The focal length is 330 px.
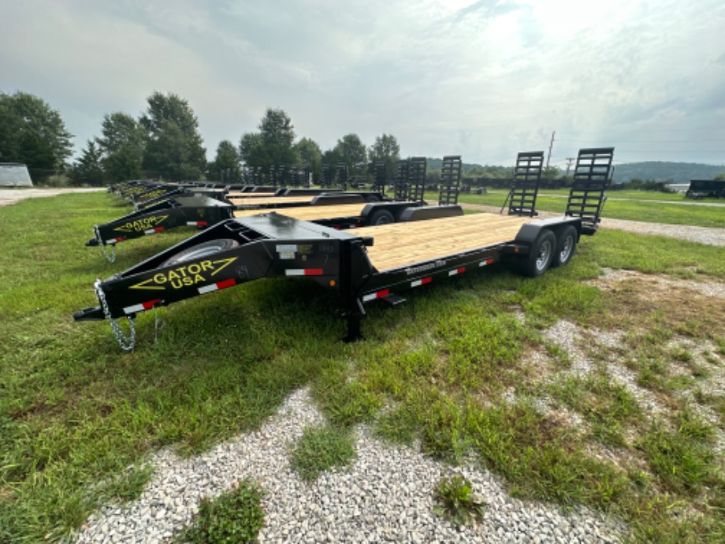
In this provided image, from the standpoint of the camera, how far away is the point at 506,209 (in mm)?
17250

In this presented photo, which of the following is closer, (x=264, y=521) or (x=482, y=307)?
(x=264, y=521)

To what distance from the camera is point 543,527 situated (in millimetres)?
1707

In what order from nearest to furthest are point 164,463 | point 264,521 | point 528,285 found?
point 264,521 < point 164,463 < point 528,285

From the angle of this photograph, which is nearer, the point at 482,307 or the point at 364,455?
the point at 364,455

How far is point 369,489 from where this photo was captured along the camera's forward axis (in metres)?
1.90

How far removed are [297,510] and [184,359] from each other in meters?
1.91

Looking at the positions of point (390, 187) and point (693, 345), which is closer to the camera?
point (693, 345)

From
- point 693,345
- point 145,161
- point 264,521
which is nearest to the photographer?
point 264,521

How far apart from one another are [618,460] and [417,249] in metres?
2.91

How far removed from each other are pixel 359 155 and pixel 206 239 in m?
59.6

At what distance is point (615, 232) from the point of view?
10.1 metres

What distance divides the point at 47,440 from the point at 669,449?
4093 mm

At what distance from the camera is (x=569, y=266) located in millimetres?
6246

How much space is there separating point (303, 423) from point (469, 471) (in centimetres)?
116

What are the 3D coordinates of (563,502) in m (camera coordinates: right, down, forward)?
(1.13, 1.29, 1.83)

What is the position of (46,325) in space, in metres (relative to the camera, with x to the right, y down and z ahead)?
(-3.57, 0.60, 3.68)

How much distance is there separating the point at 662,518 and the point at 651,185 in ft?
158

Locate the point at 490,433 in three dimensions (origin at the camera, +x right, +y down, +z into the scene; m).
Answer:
(0.87, 1.10, 2.22)

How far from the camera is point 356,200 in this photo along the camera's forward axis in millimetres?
10391

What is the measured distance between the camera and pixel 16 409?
95.7 inches

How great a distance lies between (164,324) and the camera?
347cm

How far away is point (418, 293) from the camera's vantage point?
4684mm
